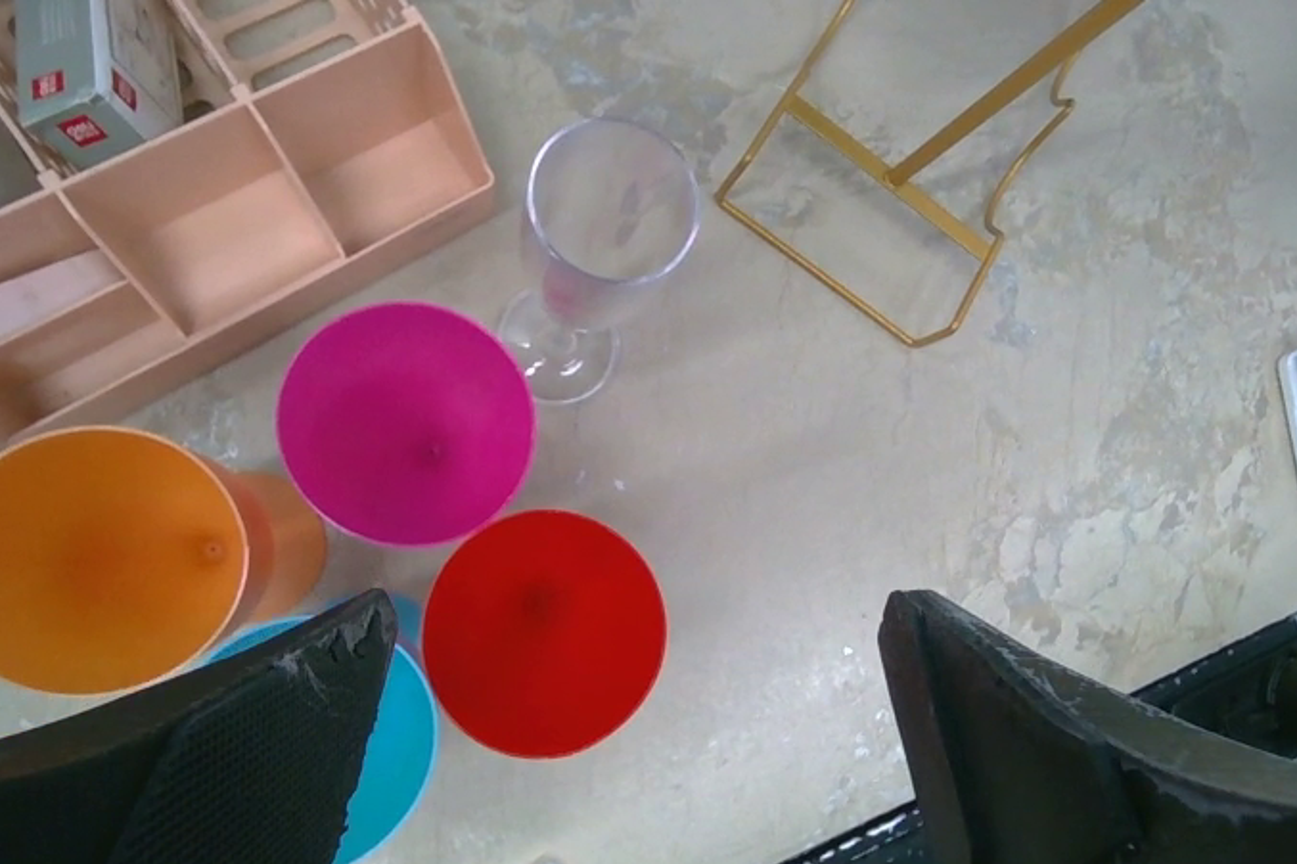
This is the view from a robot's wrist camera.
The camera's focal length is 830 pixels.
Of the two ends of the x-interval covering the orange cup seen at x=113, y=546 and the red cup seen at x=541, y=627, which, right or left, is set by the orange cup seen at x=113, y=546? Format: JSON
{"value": "left"}
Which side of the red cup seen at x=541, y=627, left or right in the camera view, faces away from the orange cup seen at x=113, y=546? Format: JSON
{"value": "right"}
